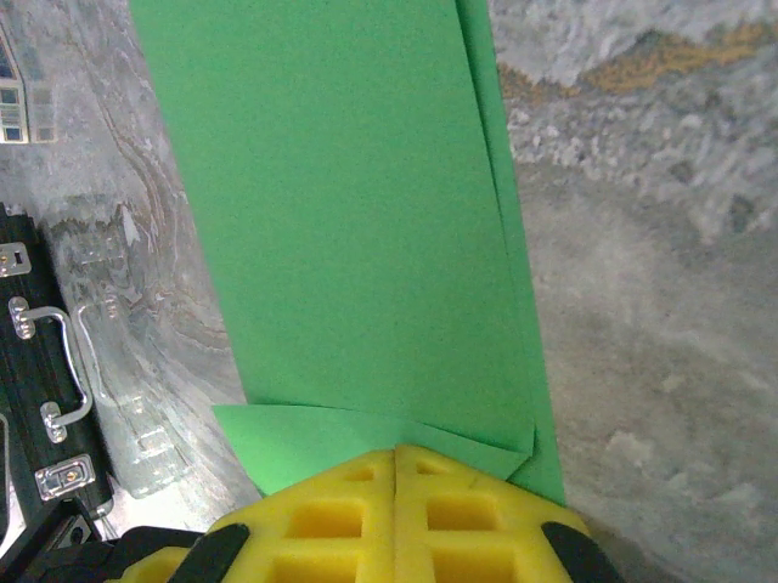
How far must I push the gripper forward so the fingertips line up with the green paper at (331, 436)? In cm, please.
approximately 1.9 cm
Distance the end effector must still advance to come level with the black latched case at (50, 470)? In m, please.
approximately 0.235 m
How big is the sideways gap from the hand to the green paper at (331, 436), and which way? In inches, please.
0.6 in left
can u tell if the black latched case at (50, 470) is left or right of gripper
left
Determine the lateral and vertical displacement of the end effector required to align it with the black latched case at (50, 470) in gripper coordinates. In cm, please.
29.6 cm left, 24.3 cm down
